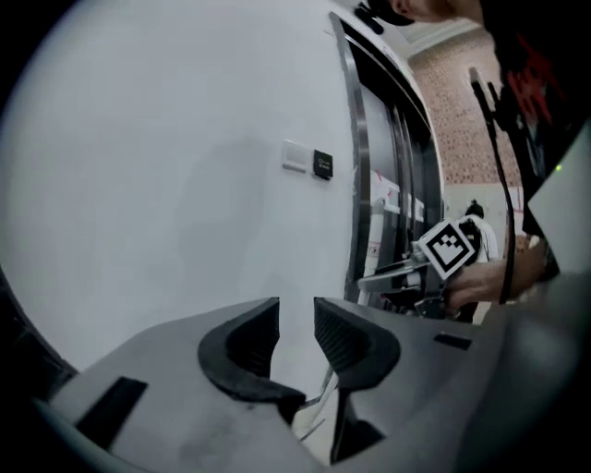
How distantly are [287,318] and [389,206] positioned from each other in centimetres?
112.6

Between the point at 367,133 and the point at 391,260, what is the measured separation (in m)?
1.07

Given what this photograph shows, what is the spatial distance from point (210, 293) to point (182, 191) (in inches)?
10.35

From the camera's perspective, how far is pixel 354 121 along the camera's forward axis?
1.622 feet

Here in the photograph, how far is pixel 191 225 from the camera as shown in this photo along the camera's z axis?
28.7 centimetres

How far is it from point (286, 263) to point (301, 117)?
1.634 ft

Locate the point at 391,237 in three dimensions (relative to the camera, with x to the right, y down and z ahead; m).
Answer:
(0.839, 0.023, 1.090)

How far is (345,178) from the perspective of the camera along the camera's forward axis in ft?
1.68

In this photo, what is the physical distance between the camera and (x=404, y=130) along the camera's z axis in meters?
1.10

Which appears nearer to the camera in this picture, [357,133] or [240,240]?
[240,240]

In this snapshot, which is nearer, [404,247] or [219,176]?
[219,176]

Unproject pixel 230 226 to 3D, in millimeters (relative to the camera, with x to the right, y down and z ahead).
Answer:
(-168, -21, 333)

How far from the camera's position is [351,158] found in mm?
517

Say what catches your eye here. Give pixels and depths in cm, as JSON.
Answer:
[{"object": "switch", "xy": [296, 154], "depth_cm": 40.5}, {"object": "small black plate", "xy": [321, 164], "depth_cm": 44.5}]

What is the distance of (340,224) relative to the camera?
0.51 metres

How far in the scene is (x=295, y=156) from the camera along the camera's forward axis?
1.320 ft

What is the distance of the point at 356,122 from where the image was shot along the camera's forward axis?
0.48 metres

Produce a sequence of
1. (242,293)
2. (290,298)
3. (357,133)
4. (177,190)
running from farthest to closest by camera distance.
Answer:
(357,133) → (290,298) → (242,293) → (177,190)
